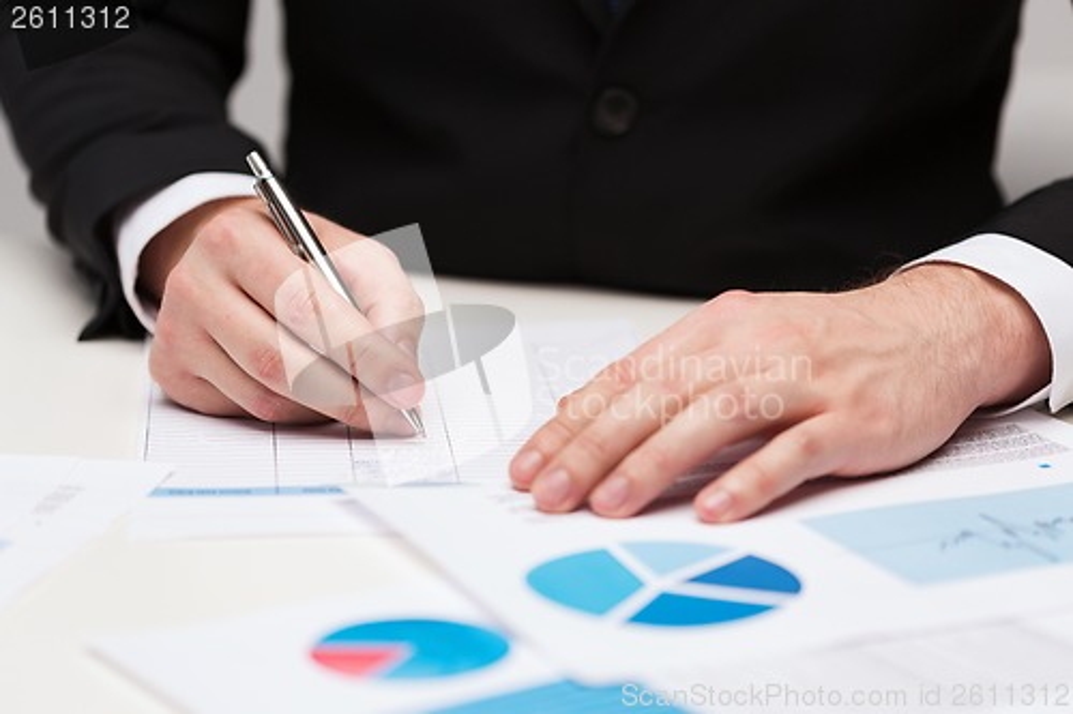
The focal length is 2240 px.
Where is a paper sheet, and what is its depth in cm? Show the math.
Position in the image: (350, 661)
Edges: (93, 648), (616, 691)
Size in the image = sqrt((616 - 93)^2 + (691 - 648)^2) = 525 px
Actual size ≈ 16.8 cm
Depth = focal length * actual size / size in the image = 2240 * 16.8 / 525 = 71.7 cm
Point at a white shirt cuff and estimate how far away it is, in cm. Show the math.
Position in the image: (164, 217)
Edges: (121, 279), (211, 174)
Size in the image = sqrt((211 - 121)^2 + (279 - 174)^2) = 138 px
Actual size ≈ 6.4 cm
Depth = focal length * actual size / size in the image = 2240 * 6.4 / 138 = 103.9 cm
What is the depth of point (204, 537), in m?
0.81
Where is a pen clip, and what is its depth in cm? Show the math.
Position in the image: (282, 224)
Edges: (256, 183), (305, 260)
Size in the image = sqrt((305 - 256)^2 + (260 - 183)^2) = 91 px
Actual size ≈ 3.8 cm
Depth = focal length * actual size / size in the image = 2240 * 3.8 / 91 = 93.5 cm
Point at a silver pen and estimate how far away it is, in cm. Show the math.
Position in the image: (307, 245)
Edges: (250, 153), (423, 434)
Size in the image = sqrt((423 - 250)^2 + (434 - 153)^2) = 330 px
Actual size ≈ 13.6 cm
Depth = focal length * actual size / size in the image = 2240 * 13.6 / 330 = 92.3 cm
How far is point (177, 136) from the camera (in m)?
1.07
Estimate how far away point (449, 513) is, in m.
0.81
